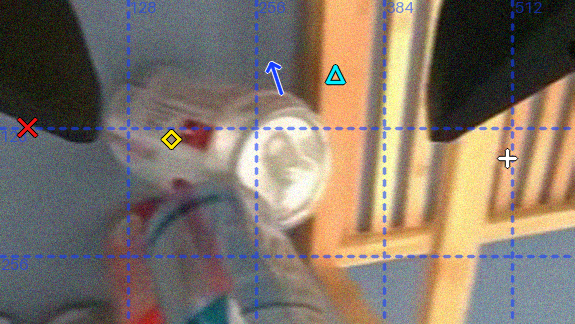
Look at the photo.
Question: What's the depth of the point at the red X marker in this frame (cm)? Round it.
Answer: Close to 35cm.

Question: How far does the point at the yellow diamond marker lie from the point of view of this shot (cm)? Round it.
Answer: The point at the yellow diamond marker sits about 28cm away.

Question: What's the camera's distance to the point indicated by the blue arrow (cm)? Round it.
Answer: Looks like 38cm.

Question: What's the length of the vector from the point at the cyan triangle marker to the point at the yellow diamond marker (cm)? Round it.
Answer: Around 13cm.

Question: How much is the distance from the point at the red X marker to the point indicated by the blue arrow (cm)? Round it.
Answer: The distance is about 14cm.

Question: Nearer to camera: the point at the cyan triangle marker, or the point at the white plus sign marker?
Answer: Going with the point at the cyan triangle marker.

